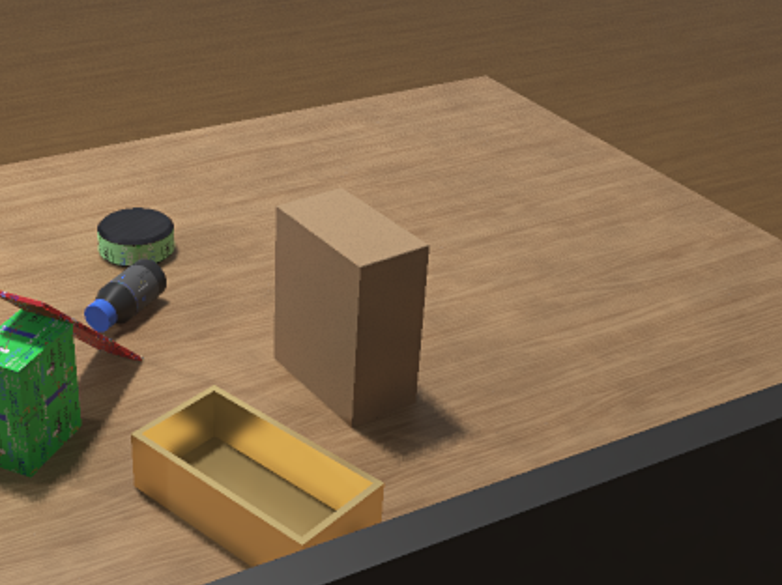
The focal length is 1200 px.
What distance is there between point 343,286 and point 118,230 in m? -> 0.380m
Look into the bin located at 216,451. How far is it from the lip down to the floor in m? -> 0.049m
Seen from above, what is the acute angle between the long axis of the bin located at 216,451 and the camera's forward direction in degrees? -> 54 degrees
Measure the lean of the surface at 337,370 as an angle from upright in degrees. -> 0 degrees
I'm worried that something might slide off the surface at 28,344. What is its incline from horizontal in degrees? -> 1 degree
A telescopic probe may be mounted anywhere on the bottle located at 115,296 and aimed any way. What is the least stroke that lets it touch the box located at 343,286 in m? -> 0.149m
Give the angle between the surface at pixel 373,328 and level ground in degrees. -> 90 degrees
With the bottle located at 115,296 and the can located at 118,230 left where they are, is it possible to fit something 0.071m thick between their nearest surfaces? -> No
